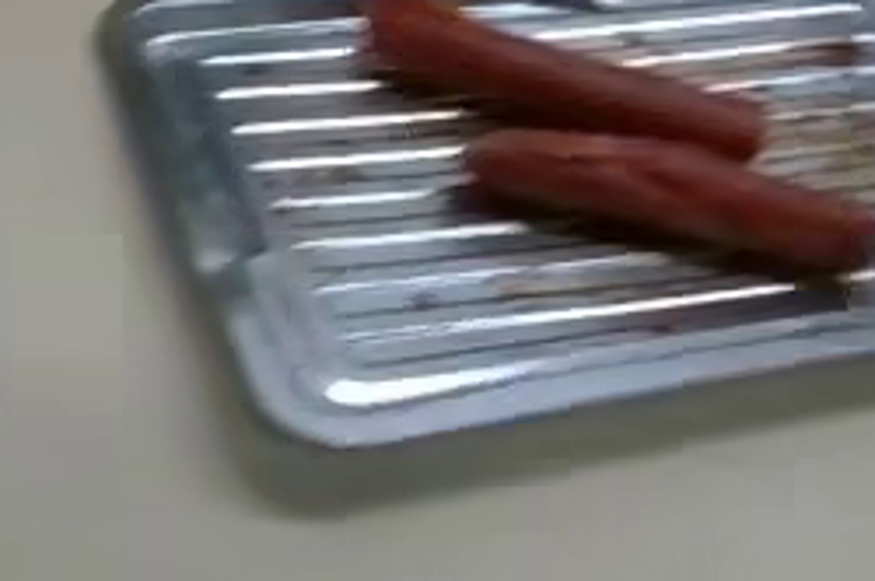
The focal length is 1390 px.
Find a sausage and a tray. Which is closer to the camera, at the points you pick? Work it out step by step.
Sausage: pixel (428, 40), depth ~ 30.1 cm
Tray: pixel (390, 309), depth ~ 25.0 cm
Depths: 25.0 < 30.1
Closer: tray
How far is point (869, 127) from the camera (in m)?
0.33
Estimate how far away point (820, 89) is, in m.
0.34
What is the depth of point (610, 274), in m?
0.27
